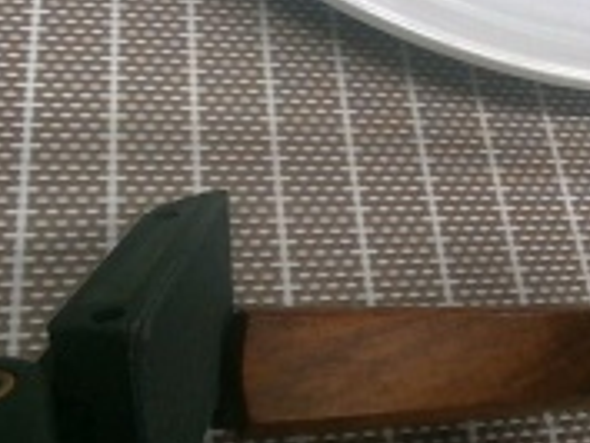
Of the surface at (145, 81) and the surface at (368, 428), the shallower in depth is the surface at (368, 428).
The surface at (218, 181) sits 0.117 m from the camera.
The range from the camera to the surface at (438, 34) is 0.112 m.
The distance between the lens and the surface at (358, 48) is 0.132 m.
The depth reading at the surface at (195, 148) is 0.119 m.
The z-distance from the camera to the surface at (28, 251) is 0.109 m.
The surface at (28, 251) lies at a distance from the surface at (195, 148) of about 0.029 m.
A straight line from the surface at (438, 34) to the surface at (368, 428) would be 0.061 m long.
